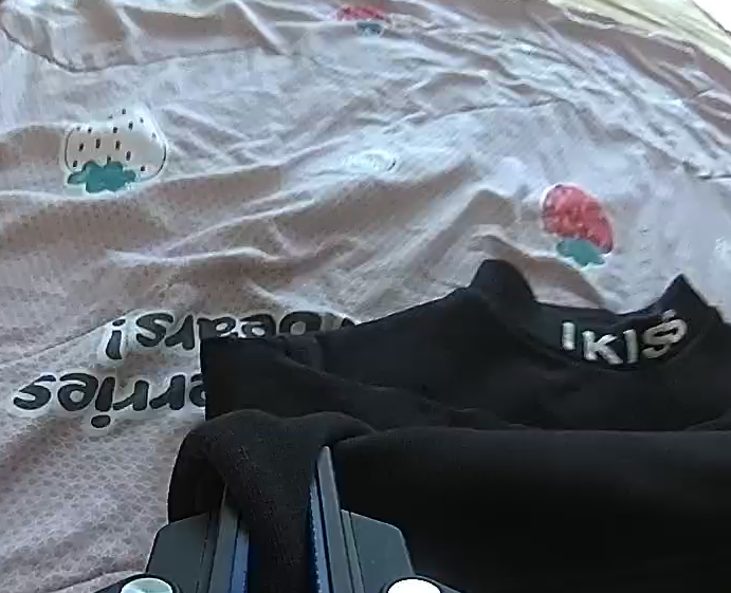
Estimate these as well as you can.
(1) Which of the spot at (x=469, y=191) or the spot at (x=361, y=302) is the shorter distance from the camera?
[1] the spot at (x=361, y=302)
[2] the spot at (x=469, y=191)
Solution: 1
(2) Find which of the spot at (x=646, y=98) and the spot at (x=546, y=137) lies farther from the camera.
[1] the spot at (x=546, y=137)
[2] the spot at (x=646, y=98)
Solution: 2
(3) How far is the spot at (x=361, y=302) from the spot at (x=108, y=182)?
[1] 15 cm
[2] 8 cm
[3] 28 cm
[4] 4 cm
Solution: 1
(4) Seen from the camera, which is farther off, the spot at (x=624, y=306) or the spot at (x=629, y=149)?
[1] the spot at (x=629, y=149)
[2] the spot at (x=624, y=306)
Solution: 1
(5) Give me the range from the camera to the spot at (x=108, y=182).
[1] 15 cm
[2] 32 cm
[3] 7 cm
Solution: 2
